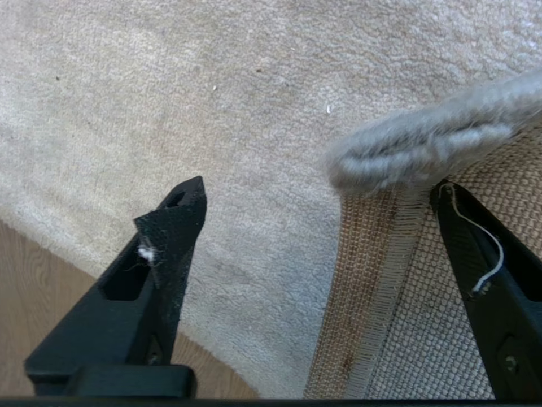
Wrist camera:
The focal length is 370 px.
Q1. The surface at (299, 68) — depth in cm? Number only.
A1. 26.5

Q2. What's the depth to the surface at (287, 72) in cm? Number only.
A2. 27.1

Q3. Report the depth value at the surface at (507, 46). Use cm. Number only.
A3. 20.9

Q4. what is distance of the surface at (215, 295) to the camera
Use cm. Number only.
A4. 37.0

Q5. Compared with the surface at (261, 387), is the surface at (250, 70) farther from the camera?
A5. no

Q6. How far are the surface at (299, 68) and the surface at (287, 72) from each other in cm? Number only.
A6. 1.0

